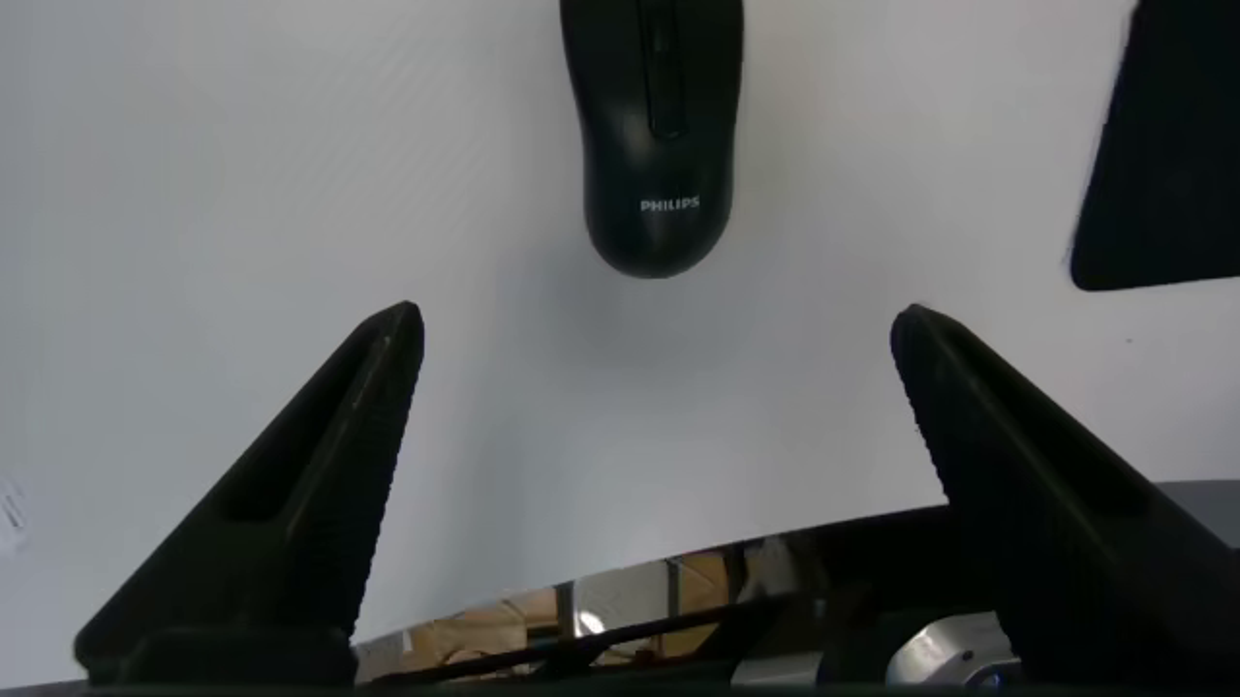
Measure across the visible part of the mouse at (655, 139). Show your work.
True size: about 5.0 cm
Edge pixels: (582, 139), (733, 139)
Apparent size = 733 - 582 = 151 px
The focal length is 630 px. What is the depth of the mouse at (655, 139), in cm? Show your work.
Distance = focal length * true size / apparent size = 630 * 5.0 / 151 = 20.9 cm
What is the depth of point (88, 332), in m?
0.24
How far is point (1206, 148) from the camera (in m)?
0.26
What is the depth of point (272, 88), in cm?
21.2
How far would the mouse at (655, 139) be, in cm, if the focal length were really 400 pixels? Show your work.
Distance = focal length * true size / apparent size = 400 * 5.0 / 151 = 13.2 cm
